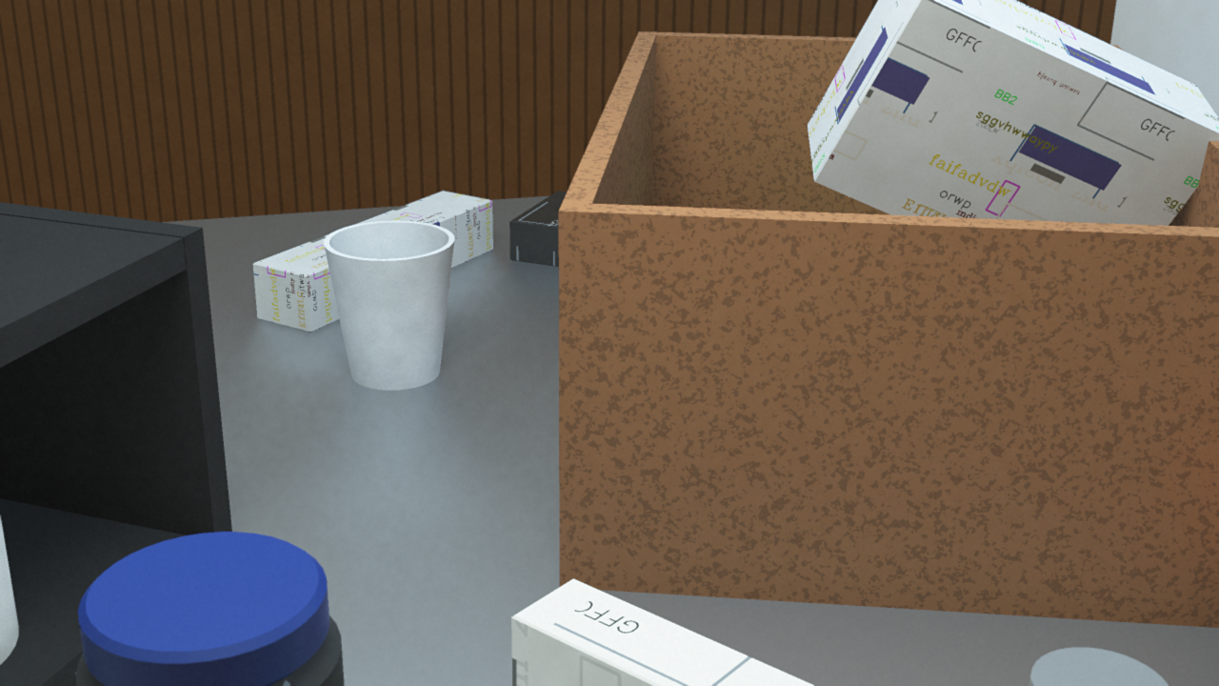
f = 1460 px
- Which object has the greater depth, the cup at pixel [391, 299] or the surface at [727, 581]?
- the cup at pixel [391, 299]
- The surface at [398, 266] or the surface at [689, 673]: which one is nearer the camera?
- the surface at [689, 673]
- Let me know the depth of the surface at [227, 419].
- 78.9 cm
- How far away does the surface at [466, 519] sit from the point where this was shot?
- 68.9 cm
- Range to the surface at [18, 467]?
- 66.5 cm
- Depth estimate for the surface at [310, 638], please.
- 36.4 cm
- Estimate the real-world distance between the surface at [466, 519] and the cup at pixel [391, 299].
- 16.2 cm
